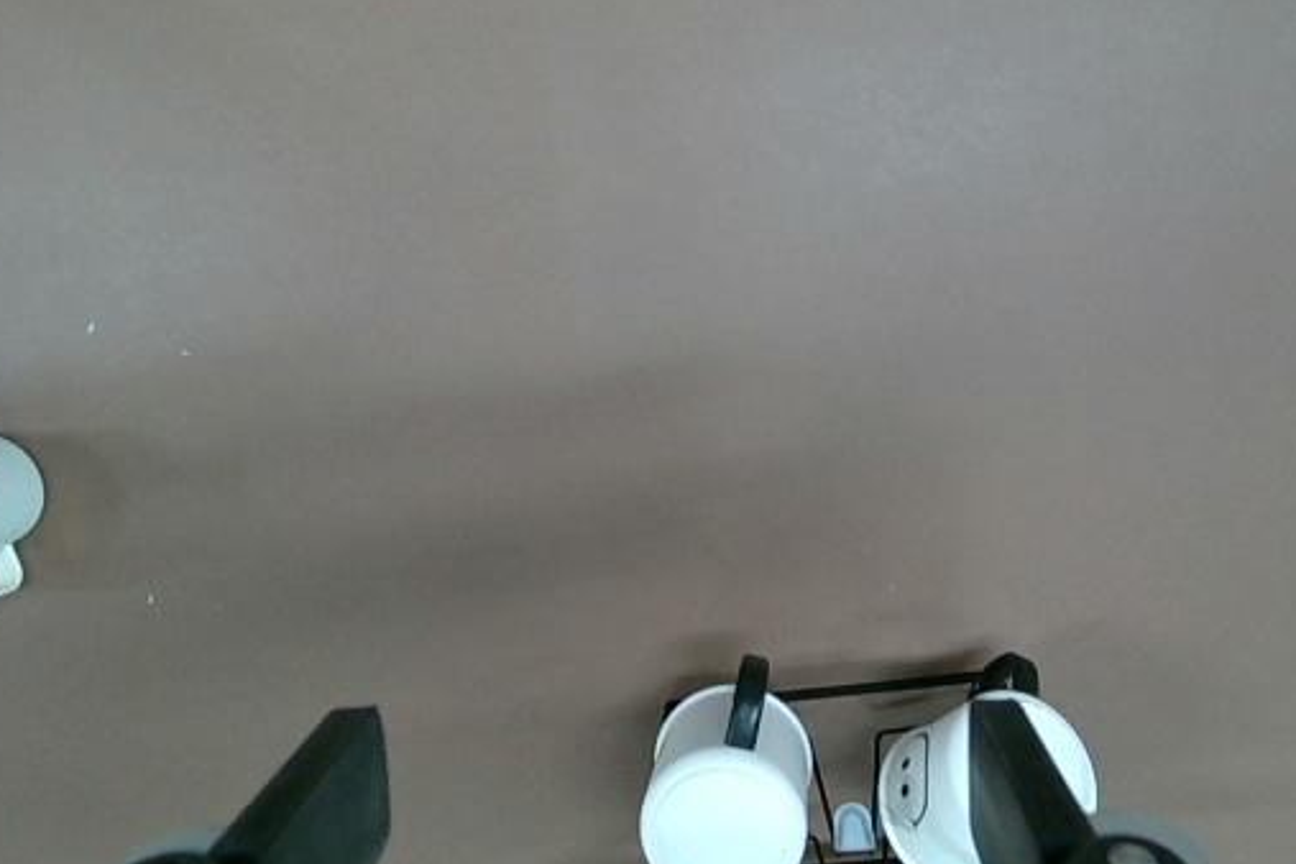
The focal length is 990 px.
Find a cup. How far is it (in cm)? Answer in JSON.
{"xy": [724, 809], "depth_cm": 51.6}
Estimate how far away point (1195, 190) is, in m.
0.594
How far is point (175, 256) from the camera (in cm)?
62.3
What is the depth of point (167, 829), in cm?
67.5
